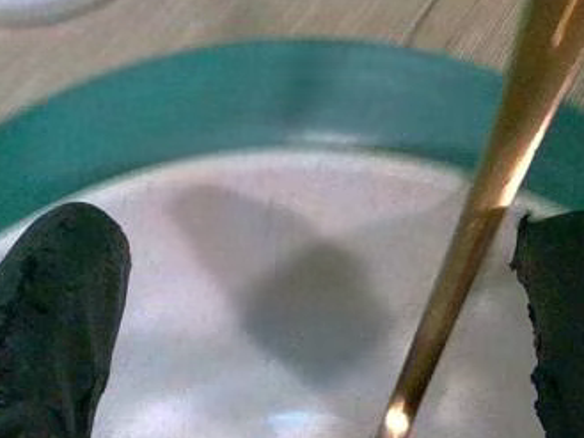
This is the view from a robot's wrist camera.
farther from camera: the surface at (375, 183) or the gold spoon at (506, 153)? The surface at (375, 183)
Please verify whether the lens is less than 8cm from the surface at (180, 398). No
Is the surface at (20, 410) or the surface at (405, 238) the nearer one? The surface at (20, 410)
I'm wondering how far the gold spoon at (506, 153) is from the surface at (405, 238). Roughly 3cm
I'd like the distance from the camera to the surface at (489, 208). Roughly 10cm
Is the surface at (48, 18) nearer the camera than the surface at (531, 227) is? No
